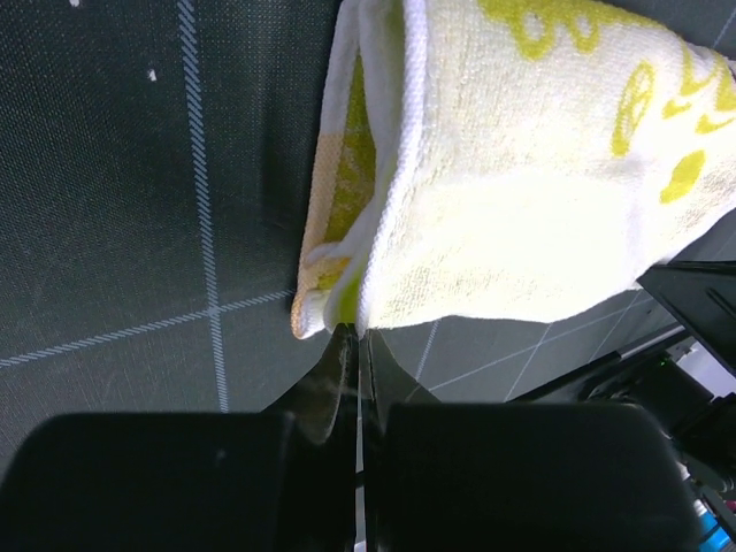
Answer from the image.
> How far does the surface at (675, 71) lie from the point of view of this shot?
15.1 centimeters
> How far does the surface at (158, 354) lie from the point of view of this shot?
14.7 centimeters
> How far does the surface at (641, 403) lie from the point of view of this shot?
46.0 centimeters
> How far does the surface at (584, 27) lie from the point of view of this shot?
11.9 centimeters
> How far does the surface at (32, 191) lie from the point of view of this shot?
9.9 centimeters
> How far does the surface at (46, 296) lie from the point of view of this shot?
11.6 centimeters
